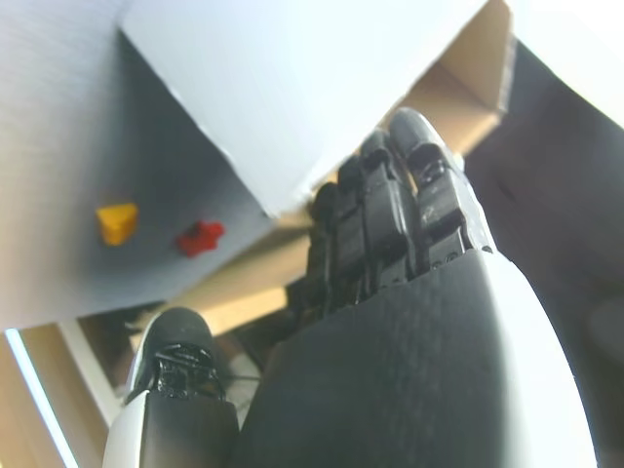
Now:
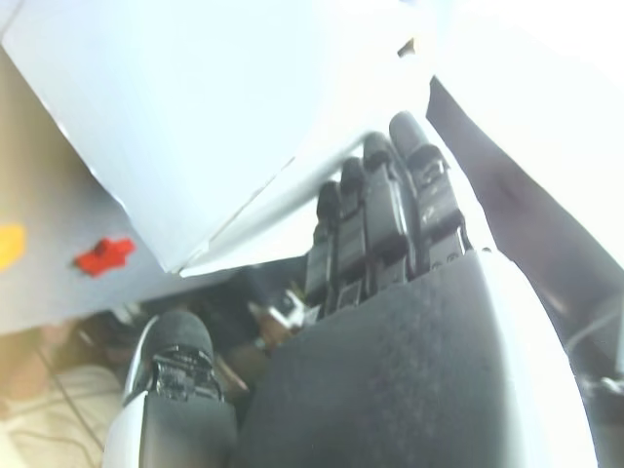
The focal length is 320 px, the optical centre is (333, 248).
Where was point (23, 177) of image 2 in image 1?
[139, 157]
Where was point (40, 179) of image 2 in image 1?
[152, 160]
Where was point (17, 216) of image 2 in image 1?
[132, 195]
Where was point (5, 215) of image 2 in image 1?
[124, 193]
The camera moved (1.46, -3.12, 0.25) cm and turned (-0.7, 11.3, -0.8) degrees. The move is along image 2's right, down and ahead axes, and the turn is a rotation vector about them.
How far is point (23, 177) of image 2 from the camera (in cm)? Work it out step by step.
In image 1: (139, 157)
Lens distortion: small
With the camera's turn undone = (139, 157) rotated by (0.7, -11.3, 0.8) degrees = (40, 134)
Parallax in y = 134 - 177 = -43 px
Pixels from centre = 134 - 248 = -114 px
Depth = (focal length × move down - pixels from centre × move ahead) / parallax = (320 × (-3.12) - (-114) × 0.25) / (-43) = (-998.4 - (-28.5)) / (-43) = -969.9 / (-43) = 22.6 cm
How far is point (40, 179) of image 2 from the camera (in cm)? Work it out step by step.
In image 1: (152, 160)
Lens distortion: small
With the camera's turn undone = (152, 160) rotated by (0.7, -11.3, 0.8) degrees = (57, 139)
Parallax in y = 139 - 179 = -40 px
Pixels from centre = 139 - 248 = -109 px
Depth = (focal length × move down - pixels from centre × move ahead) / parallax = (320 × (-3.12) - (-109) × 0.25) / (-40) = (-998.4 - (-27.25)) / (-40) = -971.15 / (-40) = 24.3 cm
